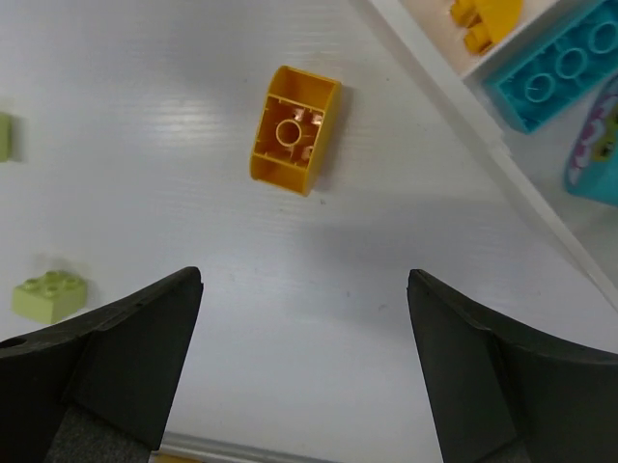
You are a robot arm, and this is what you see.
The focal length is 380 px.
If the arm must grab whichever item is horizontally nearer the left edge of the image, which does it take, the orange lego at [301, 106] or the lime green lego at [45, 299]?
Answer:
the lime green lego
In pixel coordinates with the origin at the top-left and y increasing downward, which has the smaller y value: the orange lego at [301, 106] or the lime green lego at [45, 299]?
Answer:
the orange lego
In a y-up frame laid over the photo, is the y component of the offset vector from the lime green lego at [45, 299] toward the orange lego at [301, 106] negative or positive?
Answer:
positive
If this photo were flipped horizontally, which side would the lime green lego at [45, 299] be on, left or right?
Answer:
right
